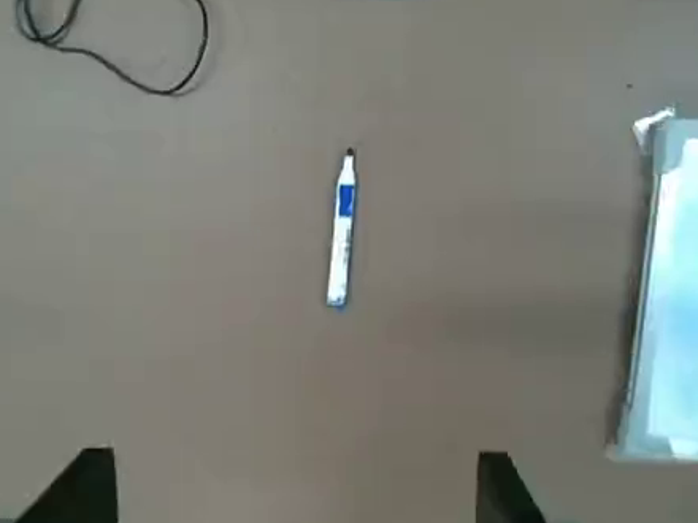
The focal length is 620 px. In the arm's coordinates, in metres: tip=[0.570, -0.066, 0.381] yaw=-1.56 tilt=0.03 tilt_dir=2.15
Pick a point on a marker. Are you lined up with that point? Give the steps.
Marker: pixel (346, 181)
Where the gripper would land: (342, 255)
Error right in the picture ≈ 0.004 m
Error up in the picture ≈ 0.064 m
Picture right, in the arm's axes = (cos(yaw), sin(yaw)) = (cos(-1.56), sin(-1.56)) = (0.011, -1.000)
Picture up, in the arm's axes = (-sin(yaw), cos(yaw)) = (1.000, 0.011)
Move = error right × picture right + error up × picture up = 0.004 × (0.011, -1.000) + 0.064 × (1.000, 0.011) = (0.064, -0.003) m
Goal = tip + move = (0.570, -0.066) + (0.064, -0.003) = (0.634, -0.069) m
Distance to move = √(0.064² + (-0.003)²) = 0.064 m
Lined up (within 0.02 m)? 0.064 ≥ 0.02, so no
